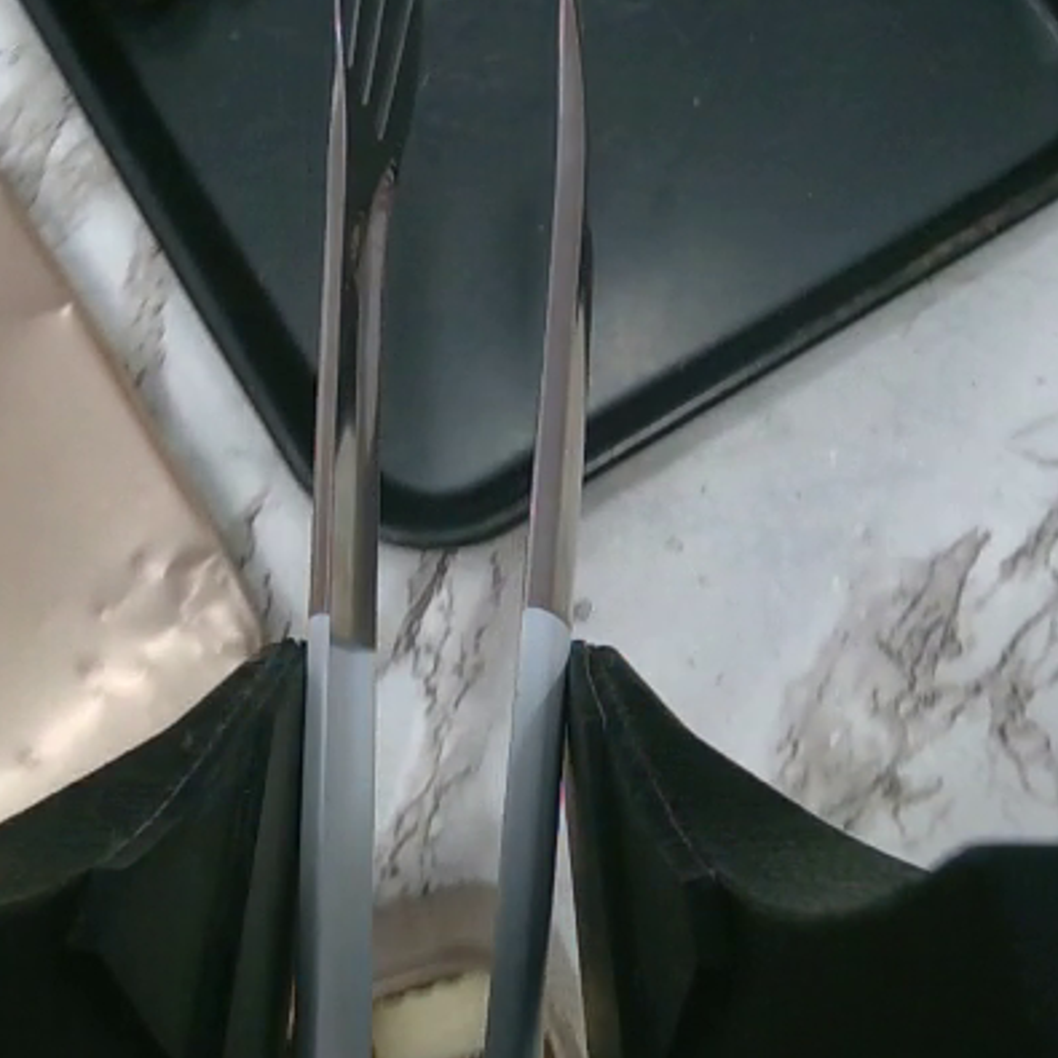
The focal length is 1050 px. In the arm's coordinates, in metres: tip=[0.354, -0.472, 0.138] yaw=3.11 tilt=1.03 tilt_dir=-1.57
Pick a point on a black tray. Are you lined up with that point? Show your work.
Black tray: at (850, 76)
Going straight down, the gripper lands at: (486, 685)
Gap right in the picture ≈ 0.096 m
Gap up in the picture ≈ 0.155 m
Picture right, in the arm's axes = (cos(yaw), sin(yaw)) = (cos(3.11), sin(3.11)) = (-1.000, 0.032)
Picture up, in the arm's axes = (-sin(yaw), cos(yaw)) = (-0.032, -1.000)
Move = gap right · picture right + gap up · picture up = 0.096 · (-1.000, 0.032) + 0.155 · (-0.032, -1.000) = (-0.101, -0.152) m
New position = tip + move = (0.354, -0.472) + (-0.101, -0.152) = (0.253, -0.624) m
Distance to move = √((-0.101)² + (-0.152)²) = 0.182 m
Lined up (within 0.02 m)? 0.182 ≥ 0.02, so no
